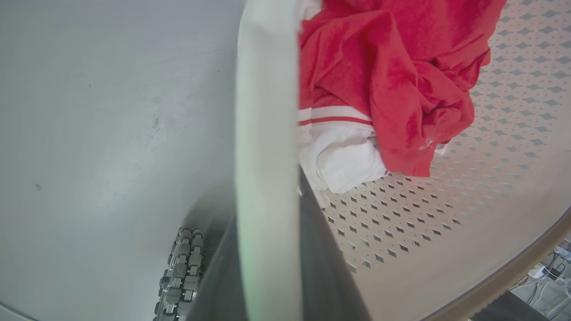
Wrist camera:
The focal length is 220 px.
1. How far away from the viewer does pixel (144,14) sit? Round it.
14 in from the camera.
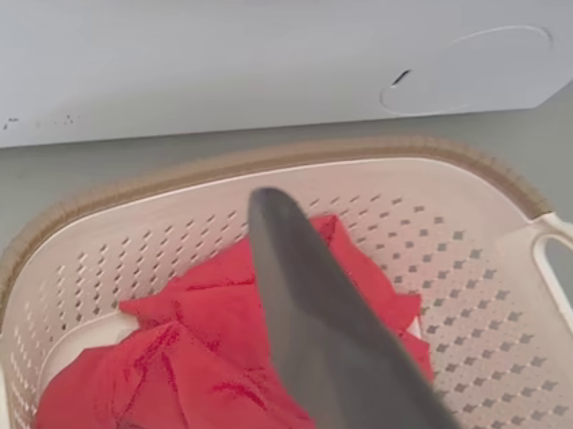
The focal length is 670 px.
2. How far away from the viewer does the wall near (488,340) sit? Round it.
17 in from the camera.
